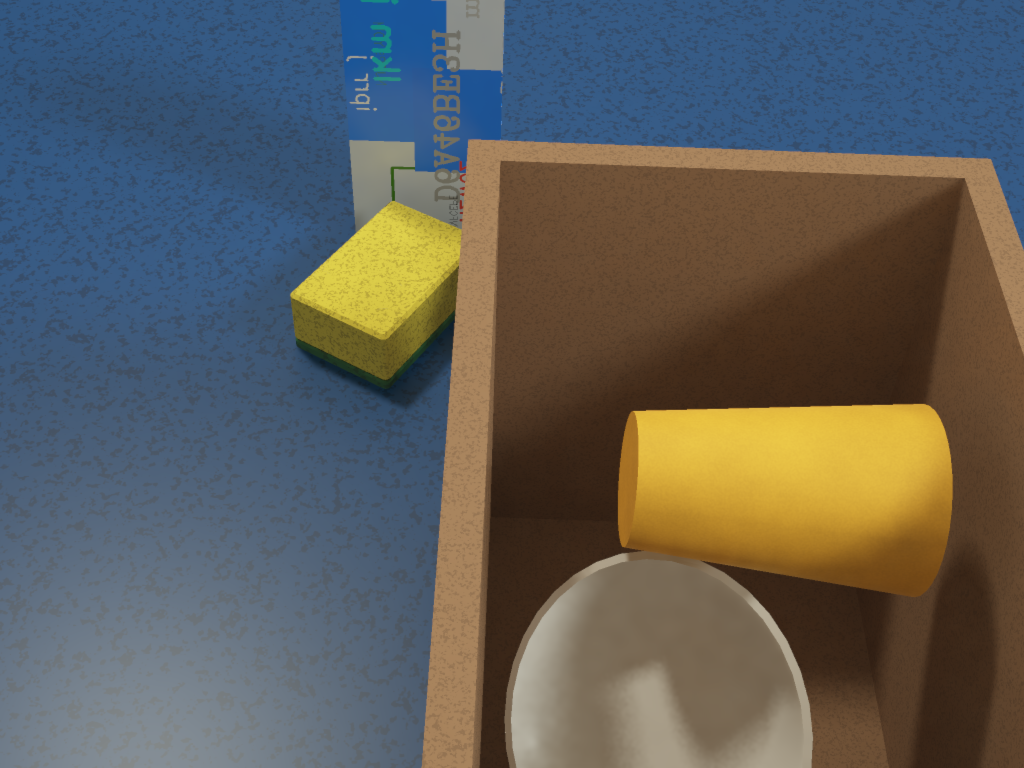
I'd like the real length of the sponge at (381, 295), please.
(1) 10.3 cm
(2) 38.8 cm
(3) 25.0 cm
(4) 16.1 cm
1
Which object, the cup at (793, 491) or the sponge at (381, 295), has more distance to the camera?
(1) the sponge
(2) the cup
1
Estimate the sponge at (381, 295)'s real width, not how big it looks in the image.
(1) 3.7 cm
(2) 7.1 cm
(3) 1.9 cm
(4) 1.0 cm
2
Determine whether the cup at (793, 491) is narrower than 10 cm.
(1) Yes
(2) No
1
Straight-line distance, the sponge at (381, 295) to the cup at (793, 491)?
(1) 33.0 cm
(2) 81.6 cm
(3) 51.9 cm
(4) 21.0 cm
1
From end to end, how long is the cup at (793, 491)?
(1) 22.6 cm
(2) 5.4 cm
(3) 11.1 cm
3
